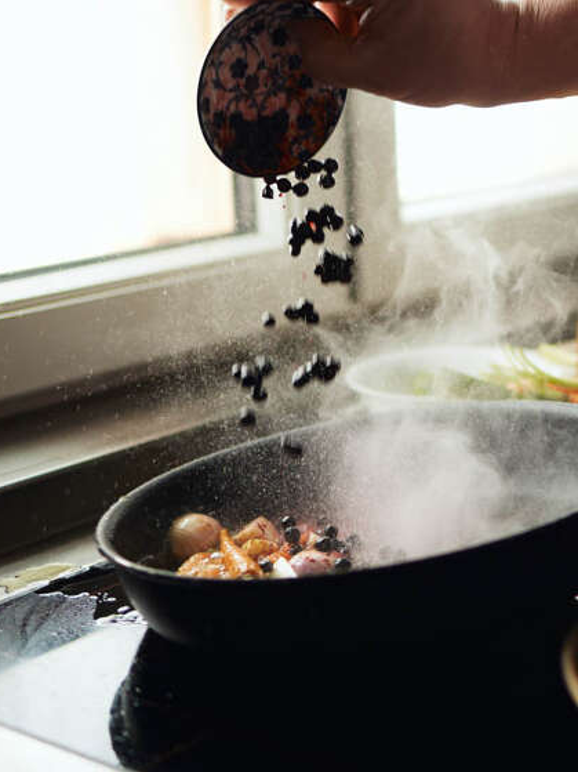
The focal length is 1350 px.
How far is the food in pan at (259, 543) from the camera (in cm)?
98.4
